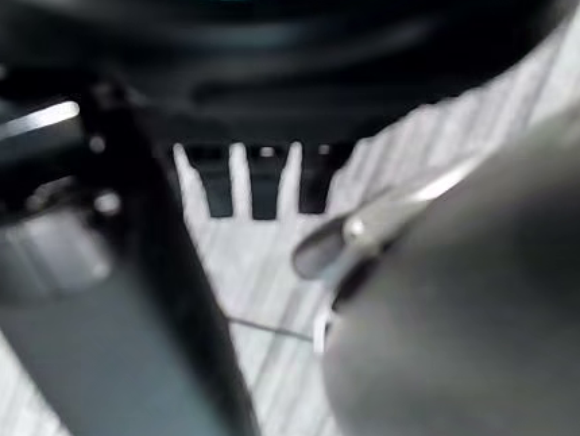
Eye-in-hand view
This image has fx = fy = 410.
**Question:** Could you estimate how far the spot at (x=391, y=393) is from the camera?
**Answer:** 0.151 meters

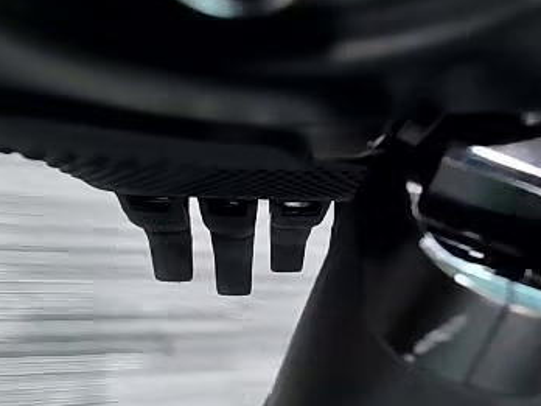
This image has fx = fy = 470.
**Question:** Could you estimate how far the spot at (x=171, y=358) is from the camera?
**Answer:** 0.511 meters

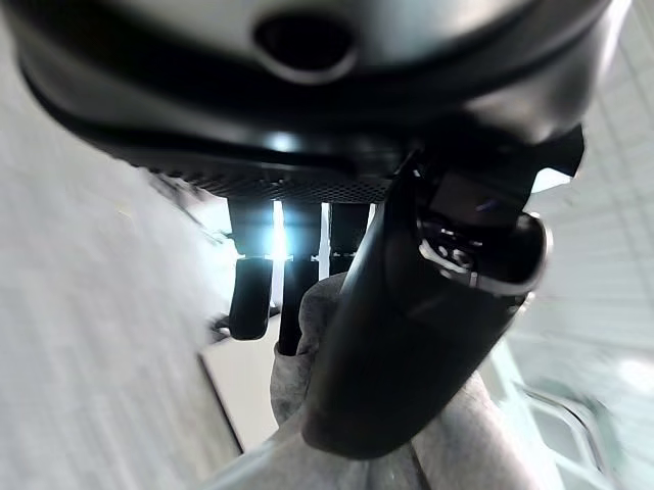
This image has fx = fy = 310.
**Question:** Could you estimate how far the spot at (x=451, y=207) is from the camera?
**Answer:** 0.063 meters

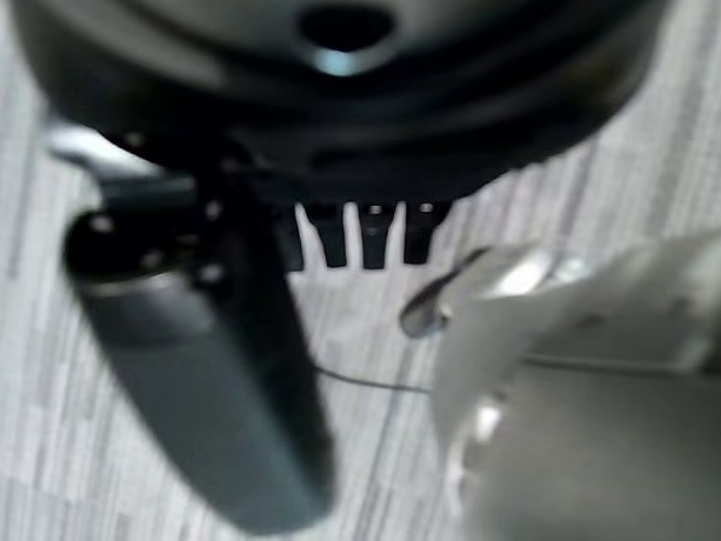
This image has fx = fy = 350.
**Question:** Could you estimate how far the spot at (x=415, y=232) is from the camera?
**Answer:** 0.138 meters

